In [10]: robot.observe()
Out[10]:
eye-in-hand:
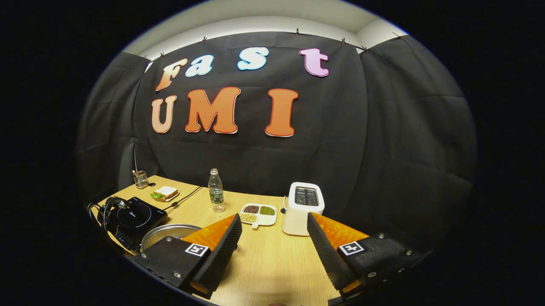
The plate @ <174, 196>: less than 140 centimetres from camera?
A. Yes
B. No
A
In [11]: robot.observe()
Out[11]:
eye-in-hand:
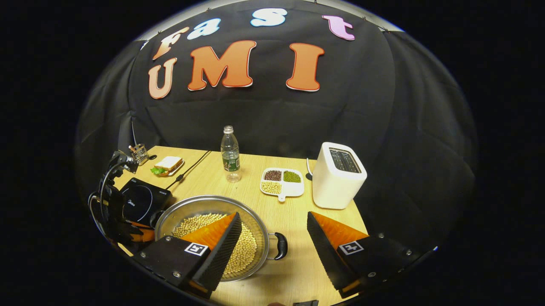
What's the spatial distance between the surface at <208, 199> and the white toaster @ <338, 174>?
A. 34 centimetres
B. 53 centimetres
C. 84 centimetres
A
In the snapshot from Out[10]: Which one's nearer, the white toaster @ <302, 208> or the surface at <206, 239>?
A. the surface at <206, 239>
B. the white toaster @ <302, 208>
A
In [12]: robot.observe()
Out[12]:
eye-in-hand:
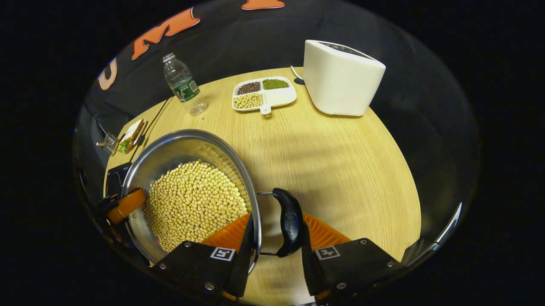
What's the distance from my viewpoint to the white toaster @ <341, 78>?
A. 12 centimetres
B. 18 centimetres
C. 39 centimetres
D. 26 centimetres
B
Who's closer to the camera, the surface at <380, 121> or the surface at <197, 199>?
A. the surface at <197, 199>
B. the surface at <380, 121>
A
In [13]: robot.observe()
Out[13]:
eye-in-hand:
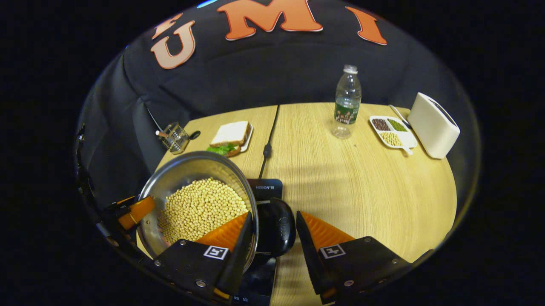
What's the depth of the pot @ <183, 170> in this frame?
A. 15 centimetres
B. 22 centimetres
B
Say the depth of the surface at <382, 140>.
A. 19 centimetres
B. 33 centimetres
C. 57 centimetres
B
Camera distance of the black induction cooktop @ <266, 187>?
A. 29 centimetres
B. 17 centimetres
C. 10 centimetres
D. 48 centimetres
A
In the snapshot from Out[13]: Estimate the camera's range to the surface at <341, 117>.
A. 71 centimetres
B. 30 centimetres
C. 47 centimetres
B
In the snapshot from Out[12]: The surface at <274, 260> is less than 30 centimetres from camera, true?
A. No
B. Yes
B
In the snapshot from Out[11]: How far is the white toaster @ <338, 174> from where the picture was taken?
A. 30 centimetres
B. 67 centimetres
A
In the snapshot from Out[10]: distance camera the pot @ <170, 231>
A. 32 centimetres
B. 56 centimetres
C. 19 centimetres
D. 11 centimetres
A
